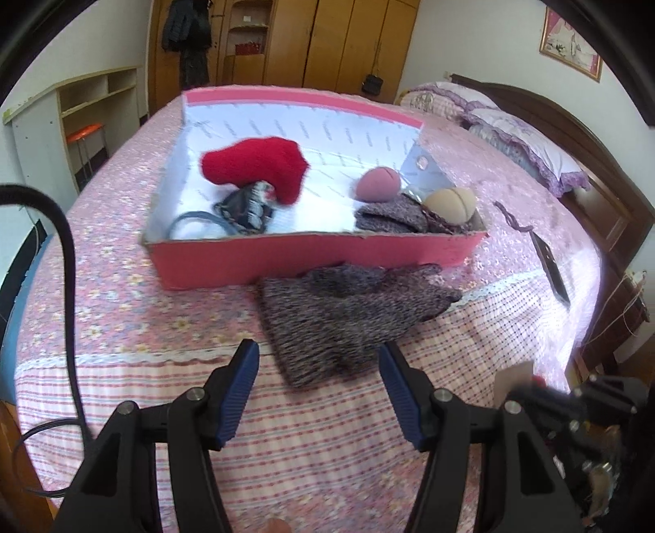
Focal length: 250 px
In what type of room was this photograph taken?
A bedroom
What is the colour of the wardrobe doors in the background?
Brown, wood-toned
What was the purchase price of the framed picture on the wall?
The photo cannot show its price.
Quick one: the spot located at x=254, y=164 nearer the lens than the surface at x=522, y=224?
Yes
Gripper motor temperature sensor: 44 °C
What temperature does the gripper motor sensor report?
The gripper motor temperature sensor reports 44 °C.
